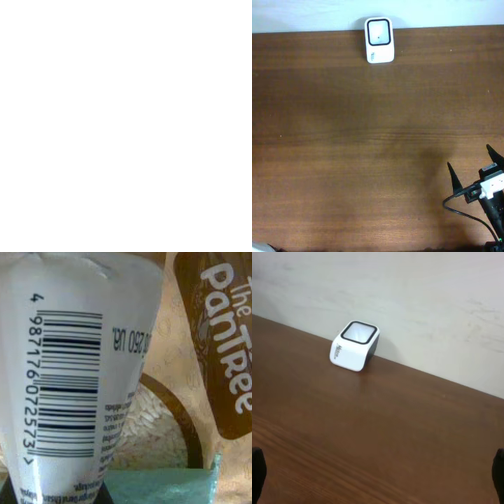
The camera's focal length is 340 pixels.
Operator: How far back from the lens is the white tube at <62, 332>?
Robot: Around 5.7cm.
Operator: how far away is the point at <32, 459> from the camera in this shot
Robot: Around 6.2cm.
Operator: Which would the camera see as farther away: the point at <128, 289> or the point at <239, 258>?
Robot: The point at <239, 258>.
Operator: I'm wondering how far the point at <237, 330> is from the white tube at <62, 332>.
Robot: Around 8.1cm.
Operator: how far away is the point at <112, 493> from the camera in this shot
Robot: Around 11.6cm.
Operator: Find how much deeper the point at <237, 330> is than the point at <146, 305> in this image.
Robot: Around 5.6cm.
